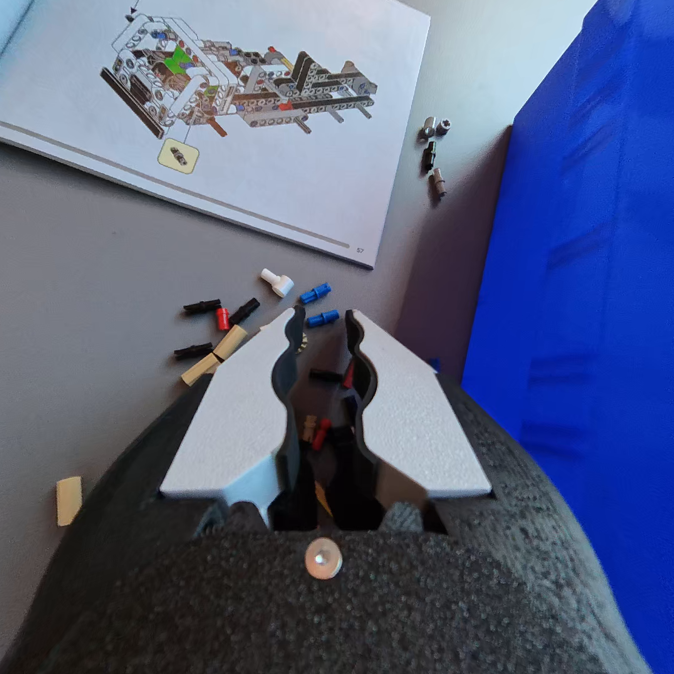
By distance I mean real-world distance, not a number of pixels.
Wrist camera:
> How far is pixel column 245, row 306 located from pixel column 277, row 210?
About 54 millimeters, straight-line.
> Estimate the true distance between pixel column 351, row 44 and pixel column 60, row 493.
Estimated: 269 millimeters.
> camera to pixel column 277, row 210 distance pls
Pixel column 277, row 210 sits about 159 millimeters away.
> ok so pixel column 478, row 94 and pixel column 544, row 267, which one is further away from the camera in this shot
Pixel column 478, row 94, by depth.
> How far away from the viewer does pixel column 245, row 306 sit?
Looks like 144 millimeters.
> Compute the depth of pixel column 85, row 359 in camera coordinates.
It's 129 millimeters away.
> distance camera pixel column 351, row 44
That's 189 millimeters.
